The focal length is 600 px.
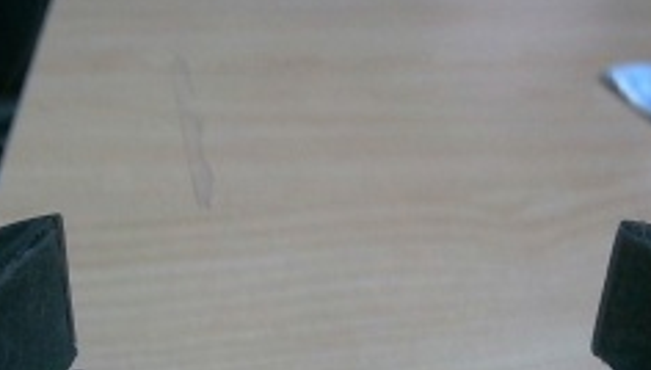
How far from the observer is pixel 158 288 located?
19.1 centimetres

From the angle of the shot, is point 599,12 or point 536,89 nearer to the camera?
point 536,89

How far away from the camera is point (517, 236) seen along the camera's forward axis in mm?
231

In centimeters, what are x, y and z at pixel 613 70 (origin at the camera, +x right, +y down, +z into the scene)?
(16.6, -6.6, 36.5)

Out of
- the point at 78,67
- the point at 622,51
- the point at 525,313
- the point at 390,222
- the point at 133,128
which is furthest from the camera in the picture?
the point at 622,51

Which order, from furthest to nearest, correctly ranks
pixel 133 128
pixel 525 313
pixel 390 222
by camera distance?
pixel 133 128 → pixel 390 222 → pixel 525 313

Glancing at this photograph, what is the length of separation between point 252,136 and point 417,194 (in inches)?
3.14

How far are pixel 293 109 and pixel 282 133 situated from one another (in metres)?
0.025

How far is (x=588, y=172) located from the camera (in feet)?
0.899

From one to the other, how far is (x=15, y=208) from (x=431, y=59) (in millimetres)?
245

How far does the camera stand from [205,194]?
23.5cm

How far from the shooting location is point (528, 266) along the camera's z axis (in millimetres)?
218

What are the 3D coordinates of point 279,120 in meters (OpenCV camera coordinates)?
(-0.022, -0.031, 0.288)

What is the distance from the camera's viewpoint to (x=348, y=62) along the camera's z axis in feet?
1.154

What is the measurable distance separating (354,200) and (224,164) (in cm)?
5.8

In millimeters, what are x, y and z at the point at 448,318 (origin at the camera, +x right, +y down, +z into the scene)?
(39, 43, 193)

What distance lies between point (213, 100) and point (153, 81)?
0.125 ft

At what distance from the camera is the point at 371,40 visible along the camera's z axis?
1.247 feet

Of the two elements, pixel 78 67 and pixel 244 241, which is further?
pixel 78 67

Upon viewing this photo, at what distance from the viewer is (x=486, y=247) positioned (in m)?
0.224

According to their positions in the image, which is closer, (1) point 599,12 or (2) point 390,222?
(2) point 390,222

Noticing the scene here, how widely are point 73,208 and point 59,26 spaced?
0.179 m

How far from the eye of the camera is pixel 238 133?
0.275 metres
